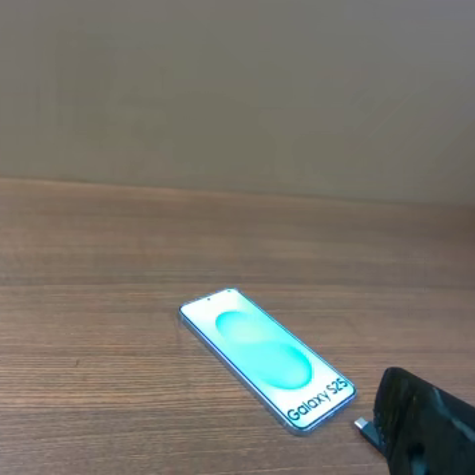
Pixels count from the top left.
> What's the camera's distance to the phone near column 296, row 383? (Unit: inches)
~12.9 in
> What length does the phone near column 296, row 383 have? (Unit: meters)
~0.144 m
